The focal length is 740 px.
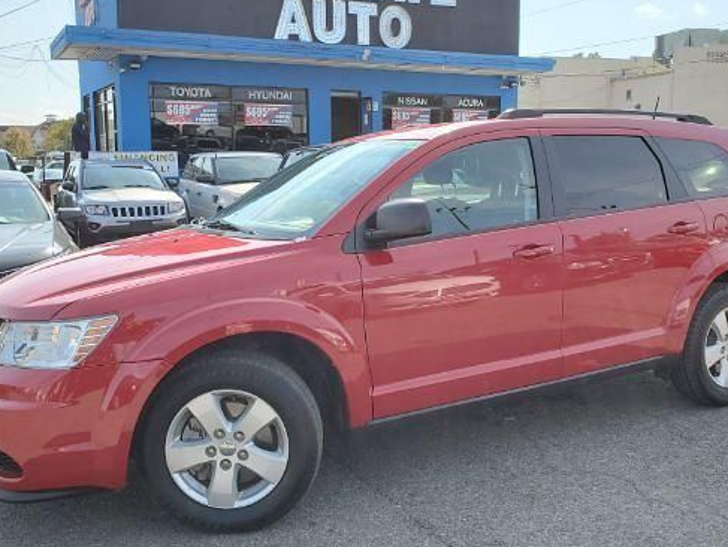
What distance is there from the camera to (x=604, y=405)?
4.62 metres

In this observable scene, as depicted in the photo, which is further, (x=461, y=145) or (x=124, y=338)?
(x=461, y=145)

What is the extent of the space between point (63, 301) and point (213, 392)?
2.28 ft

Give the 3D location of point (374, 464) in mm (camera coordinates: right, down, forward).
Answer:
(56, 980, 3885)

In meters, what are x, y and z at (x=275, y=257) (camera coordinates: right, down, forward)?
(-0.38, -0.07, 3.24)

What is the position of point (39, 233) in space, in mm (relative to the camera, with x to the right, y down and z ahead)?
(-2770, -343, 6501)

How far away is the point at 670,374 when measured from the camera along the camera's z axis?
4.51 m

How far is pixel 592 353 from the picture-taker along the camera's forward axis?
3977 millimetres

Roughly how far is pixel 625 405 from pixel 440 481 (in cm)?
160

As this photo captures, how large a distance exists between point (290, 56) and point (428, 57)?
3.62 m

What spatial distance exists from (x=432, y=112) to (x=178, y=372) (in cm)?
1832

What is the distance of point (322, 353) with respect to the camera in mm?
3289

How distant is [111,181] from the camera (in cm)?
1180

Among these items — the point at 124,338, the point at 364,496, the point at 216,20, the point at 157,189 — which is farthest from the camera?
the point at 216,20

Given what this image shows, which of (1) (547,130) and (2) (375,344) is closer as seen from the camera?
(2) (375,344)

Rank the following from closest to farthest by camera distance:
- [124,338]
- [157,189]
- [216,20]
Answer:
[124,338]
[157,189]
[216,20]

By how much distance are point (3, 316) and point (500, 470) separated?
7.83ft

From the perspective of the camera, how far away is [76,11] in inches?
863

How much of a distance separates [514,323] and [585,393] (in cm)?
147

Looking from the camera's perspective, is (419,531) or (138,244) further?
(138,244)

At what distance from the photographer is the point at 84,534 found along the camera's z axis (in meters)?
3.28

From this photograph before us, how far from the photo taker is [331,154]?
432 centimetres

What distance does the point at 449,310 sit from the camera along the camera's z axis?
3.50m
